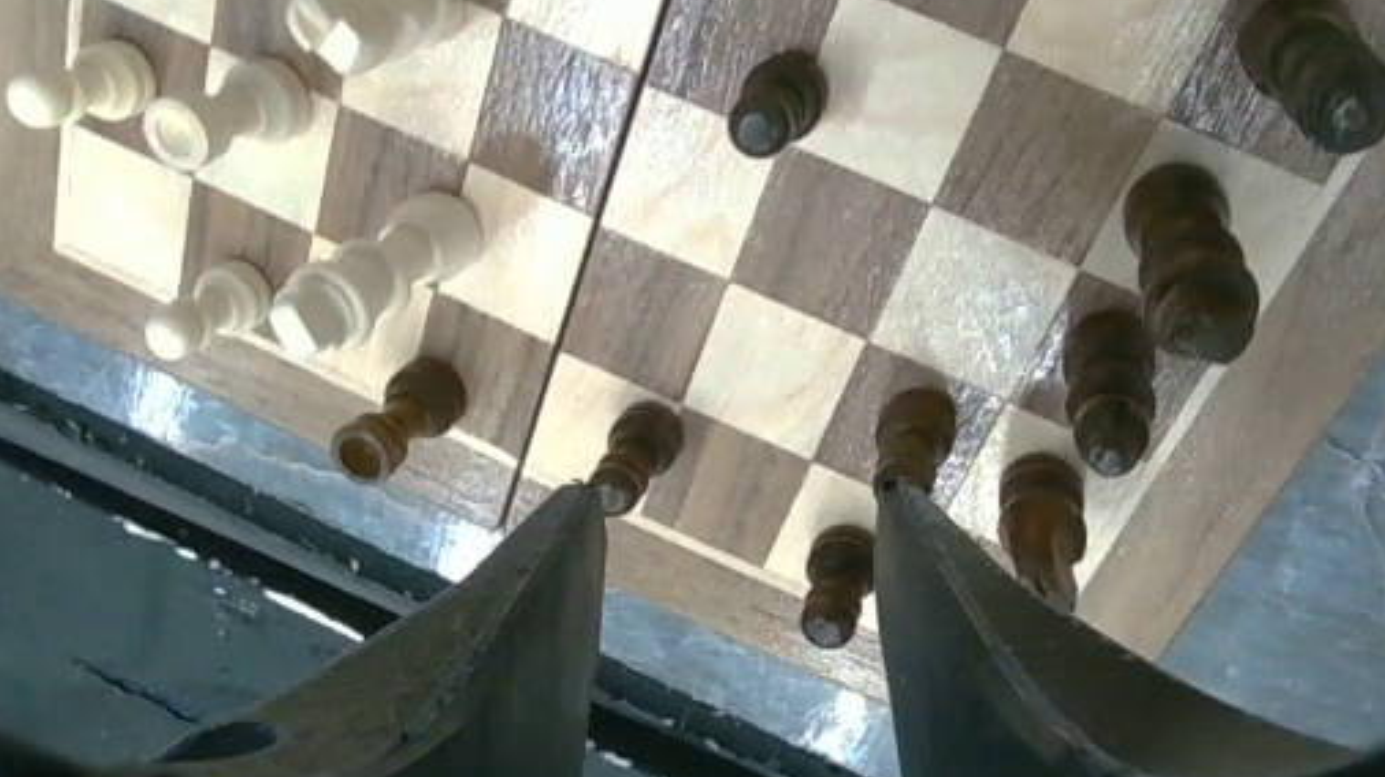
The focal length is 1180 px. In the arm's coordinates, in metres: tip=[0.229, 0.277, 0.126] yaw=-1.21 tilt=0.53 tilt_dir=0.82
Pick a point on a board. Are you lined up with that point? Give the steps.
Board: at (833, 274)
Going straight down, the gripper lands at: (855, 284)
Gap right in the picture ≈ -0.005 m
Gap up in the picture ≈ 0.002 m
Picture right, in the arm's axes = (cos(yaw), sin(yaw)) = (cos(-1.21), sin(-1.21)) = (0.353, -0.936)
Picture up, in the arm's axes = (-sin(yaw), cos(yaw)) = (0.936, 0.353)
Move = gap right × picture right + gap up × picture up = -0.005 × (0.353, -0.936) + 0.002 × (0.936, 0.353) = (0.000, 0.005) m
Goal = tip + move = (0.229, 0.277) + (0.000, 0.005) = (0.229, 0.282) m
Distance to move = √(0.000² + 0.005²) = 0.005 m
Lined up (within 0.02 m)? 0.005 < 0.02, so yes
